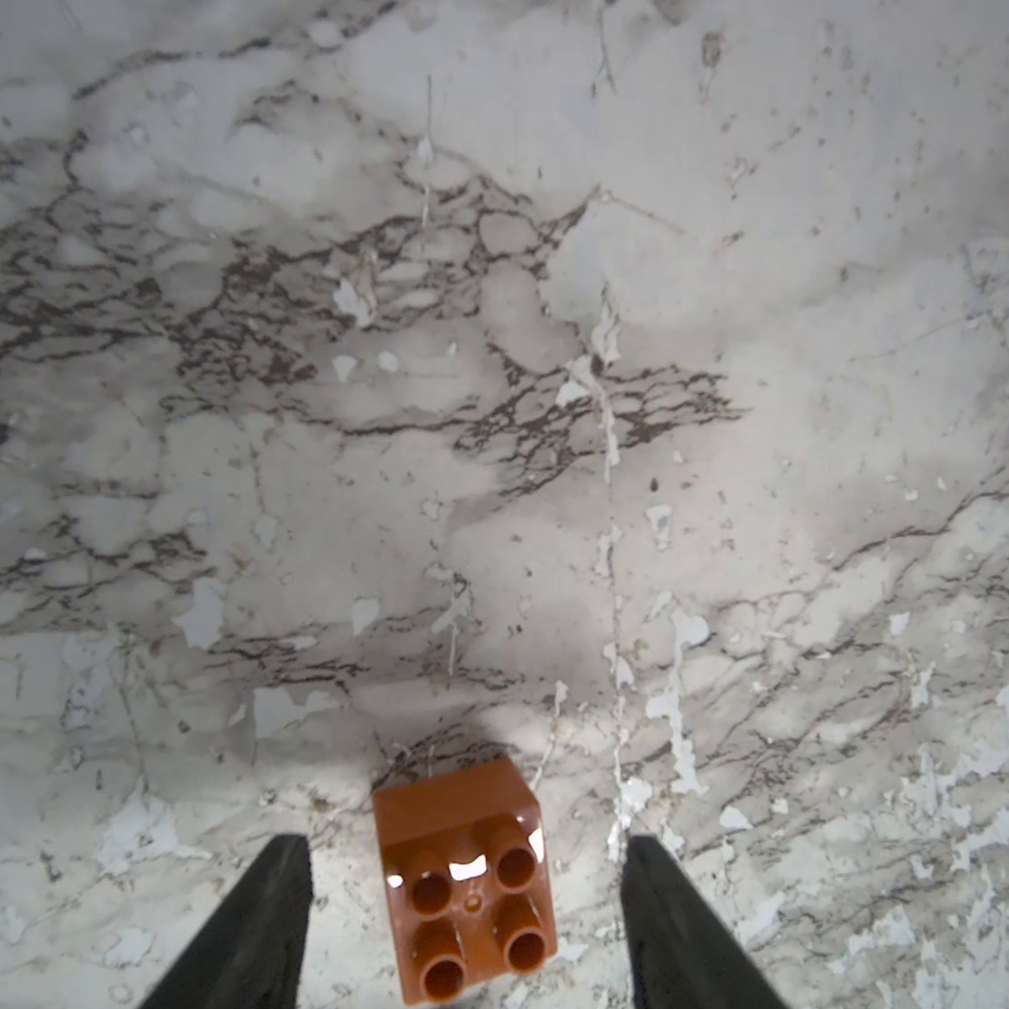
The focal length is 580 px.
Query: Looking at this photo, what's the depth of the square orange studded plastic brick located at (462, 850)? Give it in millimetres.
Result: Roughly 108 mm.
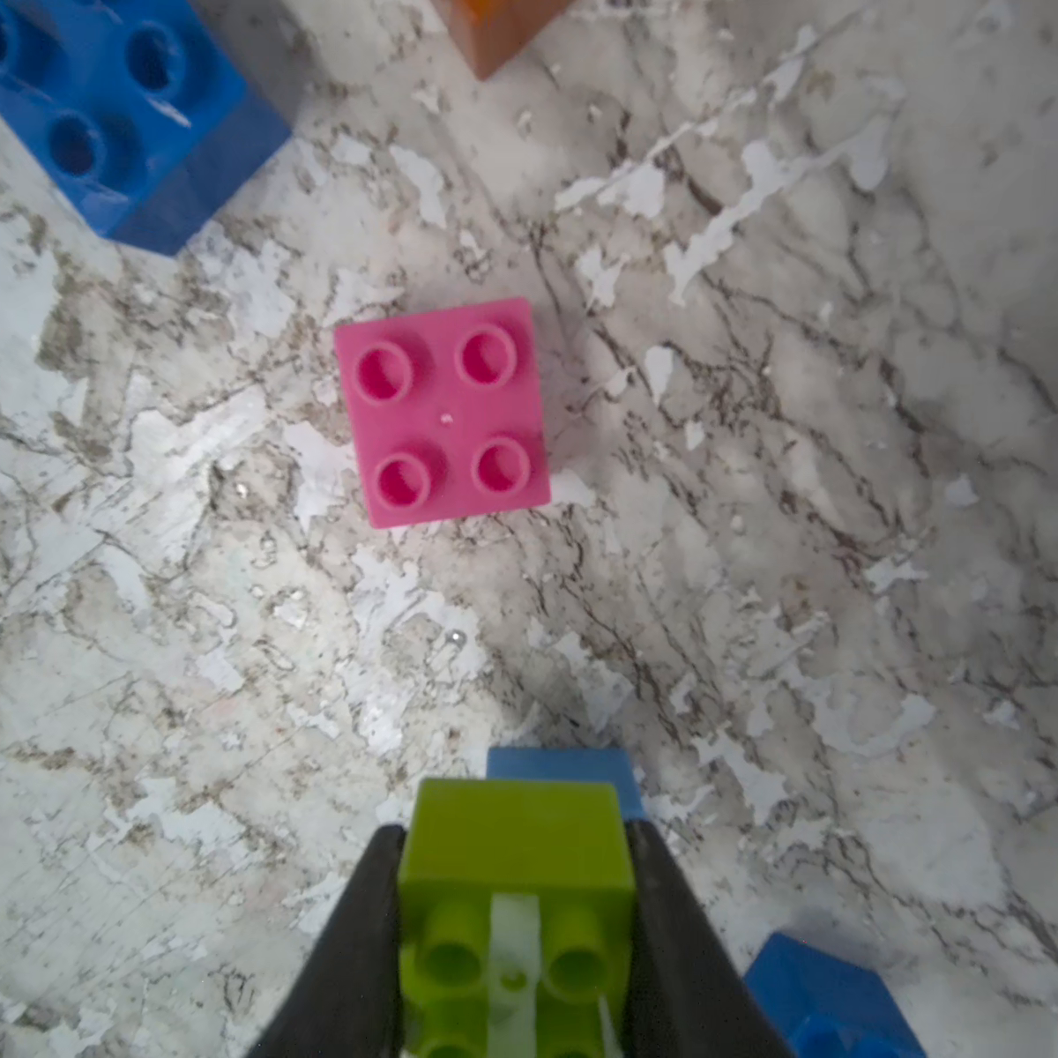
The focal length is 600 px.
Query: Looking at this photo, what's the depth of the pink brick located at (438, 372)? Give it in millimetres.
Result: Roughly 94 mm.
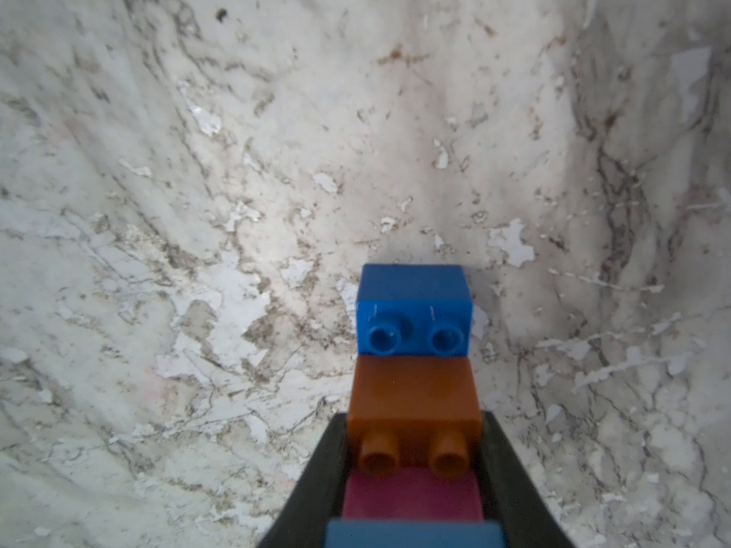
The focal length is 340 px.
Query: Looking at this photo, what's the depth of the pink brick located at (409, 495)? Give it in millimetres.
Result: Roughly 72 mm.
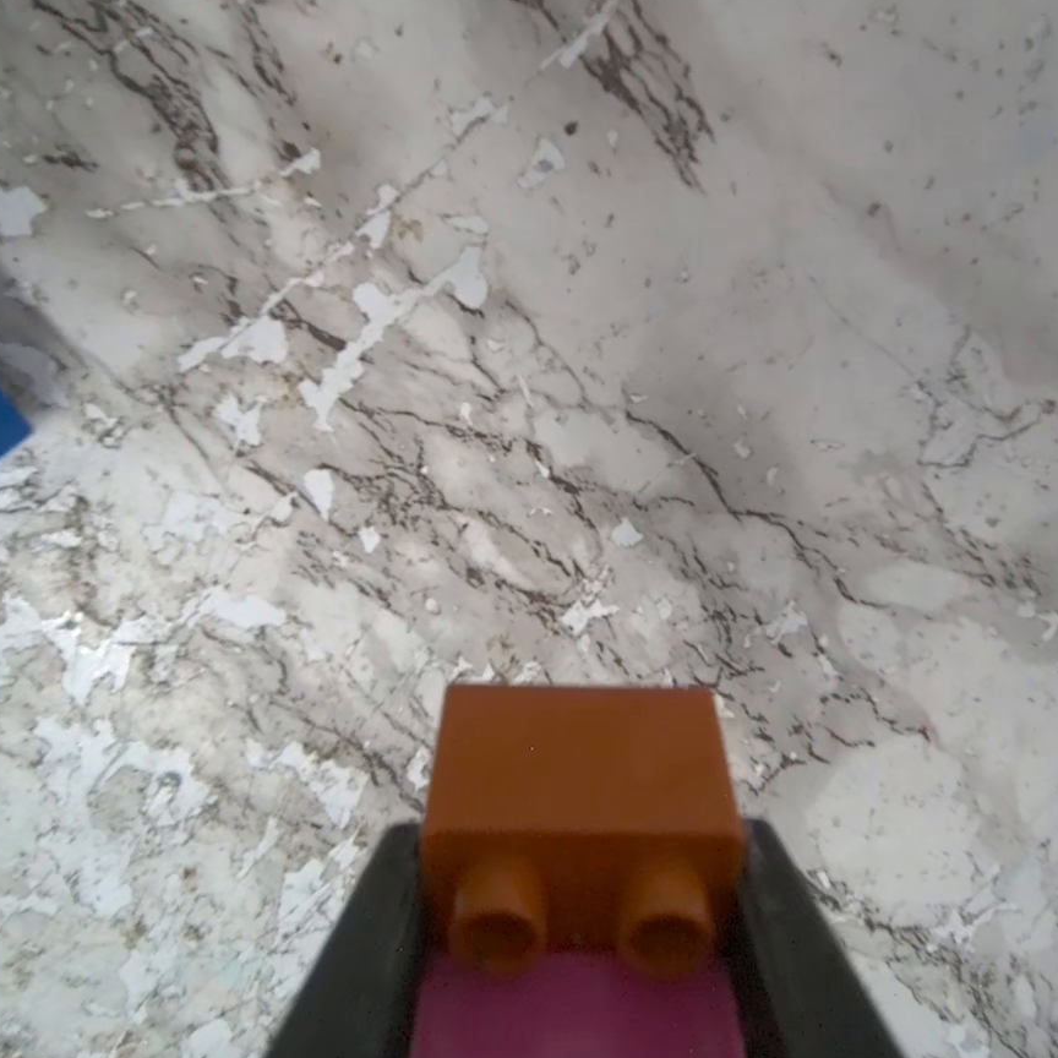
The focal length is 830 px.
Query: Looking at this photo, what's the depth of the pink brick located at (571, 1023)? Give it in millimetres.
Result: Roughly 72 mm.
